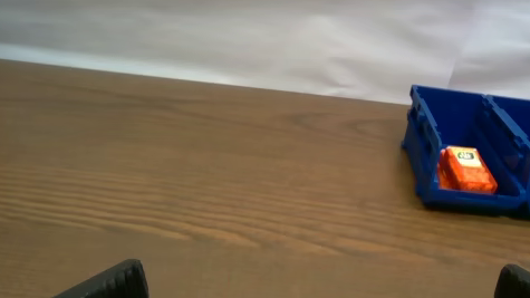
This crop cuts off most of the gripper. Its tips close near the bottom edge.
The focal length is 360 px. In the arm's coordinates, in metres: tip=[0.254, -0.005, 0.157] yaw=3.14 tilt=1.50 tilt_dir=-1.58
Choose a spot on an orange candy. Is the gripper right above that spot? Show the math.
Orange candy: pixel (468, 169)
Spot straight below the gripper: below the image
Gap right in the image ≈ 0.159 m
Gap up in the image ≈ 0.258 m
Image right, in the arm's axes = (cos(yaw), sin(yaw)) = (cos(3.14), sin(3.14)) = (-1.000, 0.002)
Image up, in the arm's axes = (-sin(yaw), cos(yaw)) = (-0.002, -1.000)
Move = gap right × image right + gap up × image up = 0.159 × (-1.000, 0.002) + 0.258 × (-0.002, -1.000) = (-0.160, -0.258) m
Target = tip + move = (0.254, -0.005) + (-0.160, -0.258) = (0.094, -0.263) m
Length of the move = √((-0.160)² + (-0.258)²) = 0.304 m
Lined up (within 0.02 m)? 0.304 ≥ 0.02, so no
